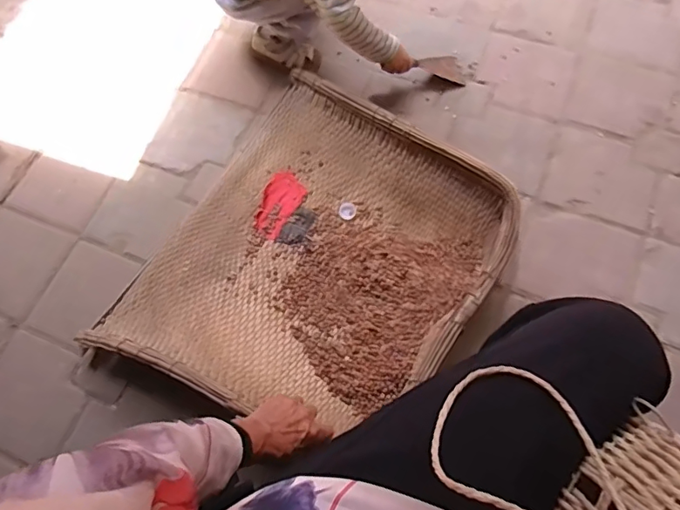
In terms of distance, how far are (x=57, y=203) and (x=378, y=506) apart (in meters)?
0.993

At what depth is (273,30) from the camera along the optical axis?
113.7 centimetres

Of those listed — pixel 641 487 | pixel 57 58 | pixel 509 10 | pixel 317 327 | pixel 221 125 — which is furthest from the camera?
pixel 57 58

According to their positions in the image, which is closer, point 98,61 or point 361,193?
point 361,193

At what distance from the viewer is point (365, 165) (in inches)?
40.21

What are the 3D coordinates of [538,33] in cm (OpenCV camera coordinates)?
(47.0, -52.7, 126.8)

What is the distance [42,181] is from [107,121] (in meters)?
0.708

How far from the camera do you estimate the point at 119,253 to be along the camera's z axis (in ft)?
3.247

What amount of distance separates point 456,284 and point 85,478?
2.440 feet

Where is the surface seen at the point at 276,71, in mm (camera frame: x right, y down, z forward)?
(-149, -426, 1188)

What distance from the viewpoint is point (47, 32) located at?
145.4cm

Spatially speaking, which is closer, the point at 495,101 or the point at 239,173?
the point at 239,173

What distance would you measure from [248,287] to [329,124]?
38.0cm

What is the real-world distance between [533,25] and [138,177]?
3.254 ft

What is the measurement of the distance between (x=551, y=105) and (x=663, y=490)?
3.147 feet

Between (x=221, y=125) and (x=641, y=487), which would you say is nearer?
(x=641, y=487)

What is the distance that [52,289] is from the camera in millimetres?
975

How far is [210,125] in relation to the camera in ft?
3.754

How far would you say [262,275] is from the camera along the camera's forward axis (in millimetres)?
957

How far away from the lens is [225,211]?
100.1cm

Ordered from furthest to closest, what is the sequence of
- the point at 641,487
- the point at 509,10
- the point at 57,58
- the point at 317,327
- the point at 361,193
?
the point at 57,58, the point at 509,10, the point at 361,193, the point at 317,327, the point at 641,487

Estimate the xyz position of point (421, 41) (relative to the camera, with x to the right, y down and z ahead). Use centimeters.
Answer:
(19.1, -50.9, 125.0)

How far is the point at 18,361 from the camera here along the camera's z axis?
35.84 inches
